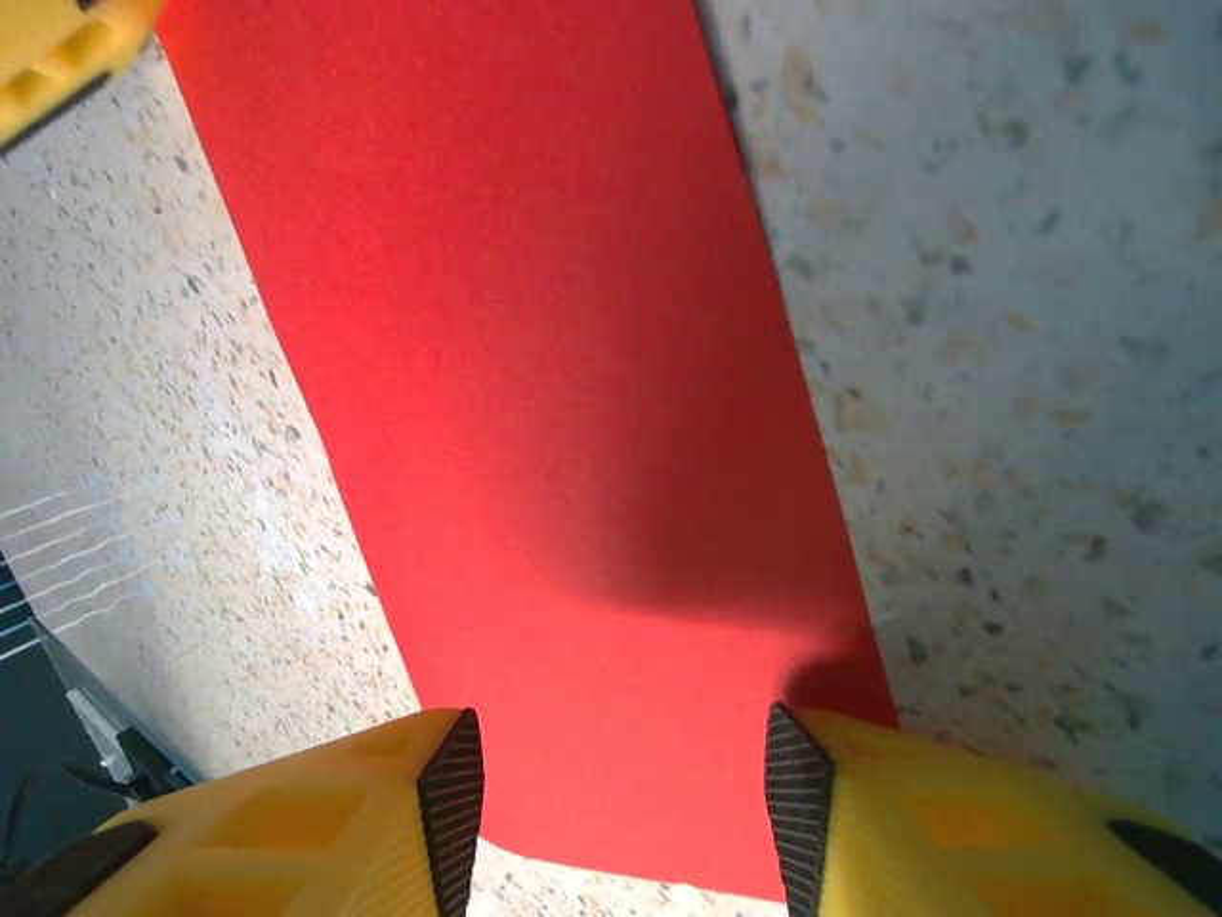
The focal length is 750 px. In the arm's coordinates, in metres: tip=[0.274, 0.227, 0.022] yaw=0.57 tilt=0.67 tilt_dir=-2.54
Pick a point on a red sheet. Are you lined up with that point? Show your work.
Red sheet: pixel (489, 199)
Where the gripper would land if lowered vertically: (692, 676)
Error right in the image ≈ -0.031 m
Error up in the image ≈ 0.060 m
Image right, in the arm's axes = (cos(yaw), sin(yaw)) = (cos(0.57), sin(0.57)) = (0.842, 0.540)
Image up, in the arm's axes = (-sin(yaw), cos(yaw)) = (-0.540, 0.842)
Move = error right × image right + error up × image up = -0.031 × (0.842, 0.540) + 0.060 × (-0.540, 0.842) = (-0.059, 0.034) m
Goal = tip + move = (0.274, 0.227) + (-0.059, 0.034) = (0.215, 0.261) m
Distance to move = √((-0.059)² + 0.034²) = 0.068 m
Lined up (within 0.02 m)? 0.068 ≥ 0.02, so no
